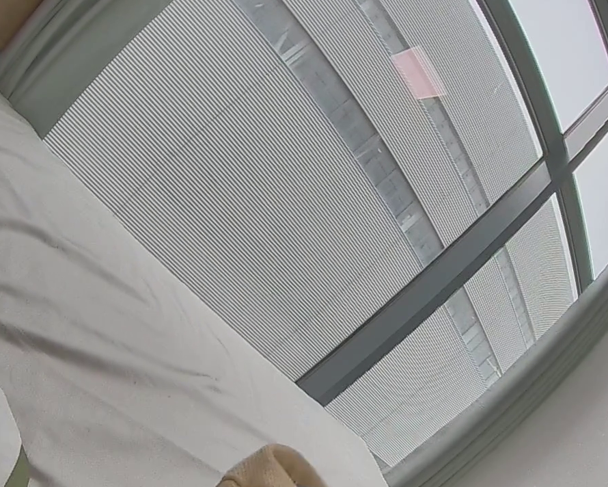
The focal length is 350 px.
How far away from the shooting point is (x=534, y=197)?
4.756 feet

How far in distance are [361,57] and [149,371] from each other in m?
1.181

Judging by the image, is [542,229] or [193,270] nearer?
[193,270]

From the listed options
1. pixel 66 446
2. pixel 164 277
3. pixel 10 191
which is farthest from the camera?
pixel 164 277

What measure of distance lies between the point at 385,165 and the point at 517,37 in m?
0.867

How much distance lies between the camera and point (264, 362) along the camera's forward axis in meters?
1.110

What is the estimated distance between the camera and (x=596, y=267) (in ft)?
5.841

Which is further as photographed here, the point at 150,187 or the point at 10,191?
the point at 150,187

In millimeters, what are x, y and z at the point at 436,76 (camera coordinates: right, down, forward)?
(512, -651, 1297)

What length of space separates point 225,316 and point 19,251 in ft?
2.844

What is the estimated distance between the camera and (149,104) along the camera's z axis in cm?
98.3

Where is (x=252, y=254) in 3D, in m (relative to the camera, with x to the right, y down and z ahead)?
(-0.176, 0.034, 1.203)

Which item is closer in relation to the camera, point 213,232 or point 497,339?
point 213,232

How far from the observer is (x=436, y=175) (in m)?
1.395

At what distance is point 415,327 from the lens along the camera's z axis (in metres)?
1.391

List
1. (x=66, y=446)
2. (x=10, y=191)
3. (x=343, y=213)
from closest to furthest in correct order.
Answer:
1. (x=66, y=446)
2. (x=10, y=191)
3. (x=343, y=213)

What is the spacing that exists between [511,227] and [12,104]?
5.972ft

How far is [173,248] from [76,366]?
780 millimetres

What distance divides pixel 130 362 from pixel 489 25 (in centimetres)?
172.4

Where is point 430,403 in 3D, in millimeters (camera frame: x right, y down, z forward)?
(623, 751, 1546)

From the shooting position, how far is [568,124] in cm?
159.3

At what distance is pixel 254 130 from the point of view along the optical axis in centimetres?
111.5

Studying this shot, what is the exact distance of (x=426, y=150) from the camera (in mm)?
1351
